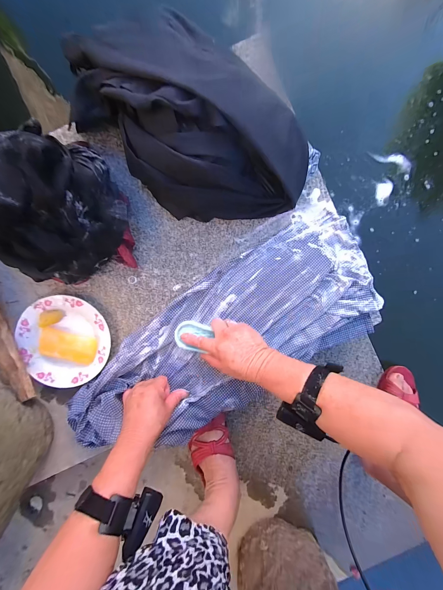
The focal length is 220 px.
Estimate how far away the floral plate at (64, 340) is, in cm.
41.9
